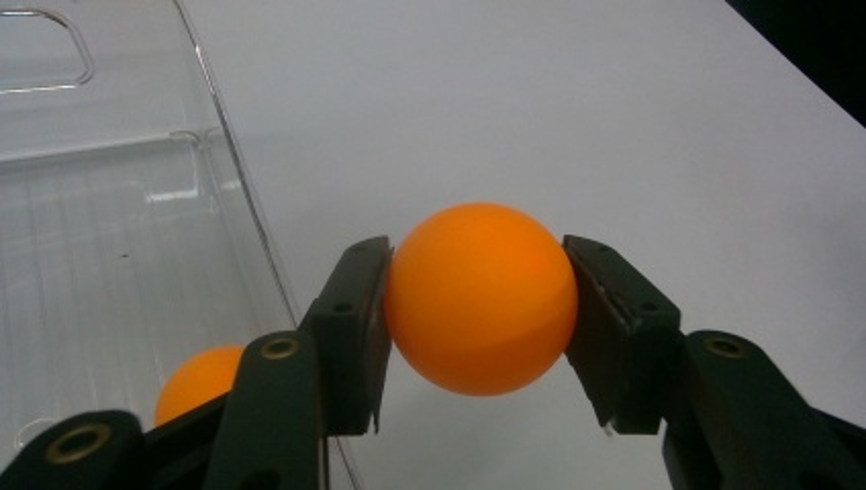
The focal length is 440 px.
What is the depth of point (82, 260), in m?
0.176
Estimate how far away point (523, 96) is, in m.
0.308
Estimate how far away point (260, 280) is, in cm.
19.2
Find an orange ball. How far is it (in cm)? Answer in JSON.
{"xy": [483, 284], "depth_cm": 7.0}
